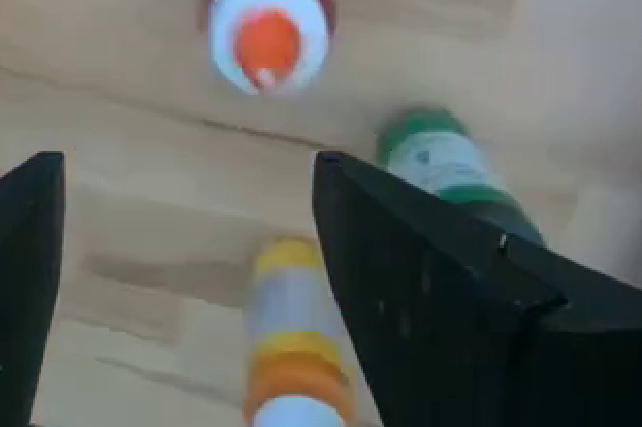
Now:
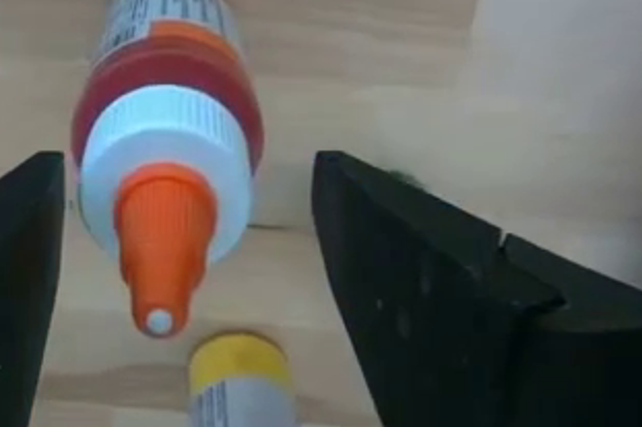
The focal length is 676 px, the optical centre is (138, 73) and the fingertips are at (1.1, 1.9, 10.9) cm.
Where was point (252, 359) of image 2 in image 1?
[305, 263]
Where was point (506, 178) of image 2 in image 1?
[535, 126]
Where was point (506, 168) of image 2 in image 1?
[536, 117]
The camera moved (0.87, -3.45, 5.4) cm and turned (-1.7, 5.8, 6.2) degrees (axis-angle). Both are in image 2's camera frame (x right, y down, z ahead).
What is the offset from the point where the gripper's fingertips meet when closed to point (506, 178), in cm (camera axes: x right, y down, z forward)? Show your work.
In image 1: (535, 126)
Lens distortion: small
Corrected for the turn = (535, 126) rotated by (1.7, -5.8, -6.2) degrees = (450, 66)
Shift in y = 66 - 178 = -112 px
Pixels from centre = 66 - 73 = -7 px
Depth = (focal length * move down - pixels from centre * move ahead) / shift = (676 * (-3.45) - (-7) * 5.4) / (-112) = (-2332.2 - (-37.8)) / (-112) = -2294.4 / (-112) = 20.5 cm
Right of the camera = (x - centre x) * depth / focal length = (506 - 138) * 20.5 / 676 = 11.2 cm
Down from the camera = (y - centre y) * depth / focal length = (178 - 73) * 20.5 / 676 = 3.2 cm
From the fingertips = (right, down, depth) - fingertips = (11.2, 3.2, 20.5) - (1.1, 1.9, 10.9) = (10.1, 1.3, 9.6) cm
Between the fingers? no
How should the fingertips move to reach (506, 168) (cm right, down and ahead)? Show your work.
In image 1: (536, 117)
Lens distortion: small
Corrected for the turn = (536, 117) rotated by (1.7, -5.8, -6.2) degrees = (450, 58)
Shift in y = 58 - 168 = -110 px
Pixels from centre = 58 - 73 = -15 px
Depth = (focal length * move down - pixels from centre * move ahead) / shift = (676 * (-3.45) - (-15) * 5.4) / (-110) = (-2332.2 - (-81)) / (-110) = -2251.2 / (-110) = 20.5 cm
Right of the camera = (x - centre x) * depth / focal length = (506 - 138) * 20.5 / 676 = 11.2 cm
Down from the camera = (y - centre y) * depth / focal length = (168 - 73) * 20.5 / 676 = 2.9 cm
From the fingertips = (right, down, depth) - fingertips = (11.2, 2.9, 20.5) - (1.1, 1.9, 10.9) = (10.1, 1.0, 9.6) cm
Between the fingers? no
